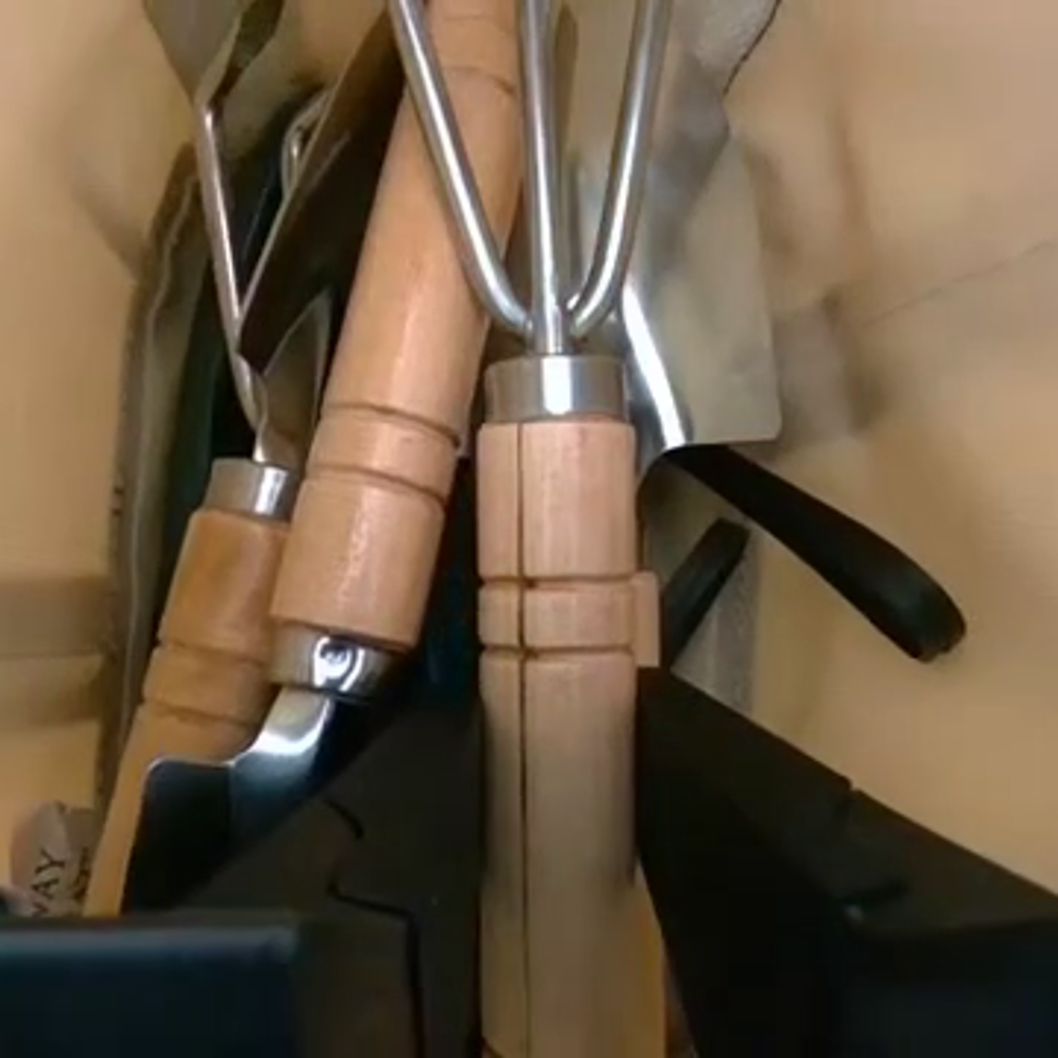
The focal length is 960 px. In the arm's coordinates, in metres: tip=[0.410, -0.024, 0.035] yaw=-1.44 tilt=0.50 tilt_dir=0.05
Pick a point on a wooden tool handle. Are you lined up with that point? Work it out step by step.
Wooden tool handle: at (377, 474)
Spot straight below the gripper: (542, 704)
Error right in the picture ~ -0.018 m
Error up in the picture ~ 0.025 m
Picture right, in the arm's axes = (cos(yaw), sin(yaw)) = (cos(-1.44), sin(-1.44)) = (0.130, -0.991)
Picture up, in the arm's axes = (-sin(yaw), cos(yaw)) = (0.991, 0.130)
Move = error right * picture right + error up * picture up = -0.018 * (0.130, -0.991) + 0.025 * (0.991, 0.130) = (0.022, 0.021) m
Goal = tip + move = (0.410, -0.024) + (0.022, 0.021) = (0.432, -0.003) m
Distance to move = sqrt(0.022**2 + 0.021**2) = 0.030 m
Lined up (within 0.02 m)? 0.030 >= 0.02, so no
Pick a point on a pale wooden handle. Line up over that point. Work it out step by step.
Pale wooden handle: at (207, 680)
Spot straight below the gripper: (542, 704)
Error right in the picture ~ -0.036 m
Error up in the picture ~ 0.003 m
Picture right, in the arm's axes = (cos(yaw), sin(yaw)) = (cos(-1.44), sin(-1.44)) = (0.130, -0.991)
Picture up, in the arm's axes = (-sin(yaw), cos(yaw)) = (0.991, 0.130)
Move = error right * picture right + error up * picture up = -0.036 * (0.130, -0.991) + 0.003 * (0.991, 0.130) = (-0.002, 0.036) m
Goal = tip + move = (0.410, -0.024) + (-0.002, 0.036) = (0.408, 0.012) m
Distance to move = sqrt((-0.002)**2 + 0.036**2) = 0.036 m
Lined up already (within 0.02 m)? 0.036 >= 0.02, so no
